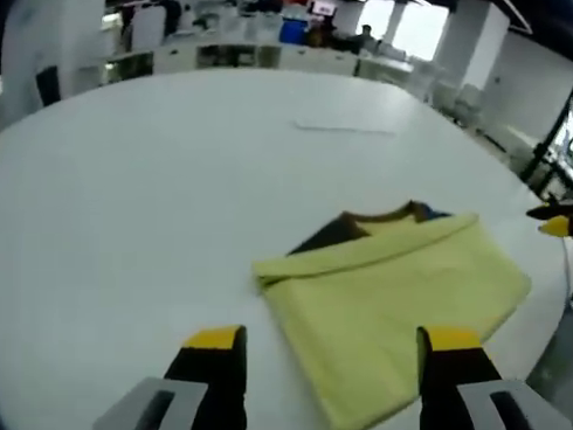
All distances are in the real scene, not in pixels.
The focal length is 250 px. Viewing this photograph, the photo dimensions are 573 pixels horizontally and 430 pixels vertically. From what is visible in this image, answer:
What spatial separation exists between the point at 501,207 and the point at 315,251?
0.468 metres

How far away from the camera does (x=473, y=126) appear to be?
2.615m

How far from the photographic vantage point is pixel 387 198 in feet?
1.175

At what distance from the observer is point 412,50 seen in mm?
4993

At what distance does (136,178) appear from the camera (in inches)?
12.99

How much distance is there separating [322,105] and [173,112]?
386 mm

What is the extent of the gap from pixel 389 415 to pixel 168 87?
905 millimetres

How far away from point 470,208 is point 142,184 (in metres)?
0.560

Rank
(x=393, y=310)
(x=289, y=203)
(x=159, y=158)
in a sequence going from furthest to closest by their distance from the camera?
(x=159, y=158) > (x=289, y=203) > (x=393, y=310)

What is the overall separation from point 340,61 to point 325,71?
0.640 feet

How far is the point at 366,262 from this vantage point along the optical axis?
0.840 feet

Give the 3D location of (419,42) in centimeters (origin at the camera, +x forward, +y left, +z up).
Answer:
(467.1, -321.1, 464.5)

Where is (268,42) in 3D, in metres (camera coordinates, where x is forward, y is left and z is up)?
(1.904, 0.241, 1.589)

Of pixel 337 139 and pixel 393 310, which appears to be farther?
pixel 337 139

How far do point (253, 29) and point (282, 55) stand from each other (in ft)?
1.319

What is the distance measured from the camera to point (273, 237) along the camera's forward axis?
278 mm

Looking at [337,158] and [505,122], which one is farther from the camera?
[505,122]

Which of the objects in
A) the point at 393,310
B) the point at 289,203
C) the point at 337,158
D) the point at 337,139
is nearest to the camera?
the point at 393,310

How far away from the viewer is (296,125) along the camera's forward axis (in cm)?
50.5

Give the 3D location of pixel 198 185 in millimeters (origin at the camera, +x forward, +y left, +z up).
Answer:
(331, 124, 41)

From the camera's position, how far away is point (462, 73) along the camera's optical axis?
283.3 cm

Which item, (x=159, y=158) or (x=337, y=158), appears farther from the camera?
(x=337, y=158)

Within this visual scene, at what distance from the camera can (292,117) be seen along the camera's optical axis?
535 millimetres
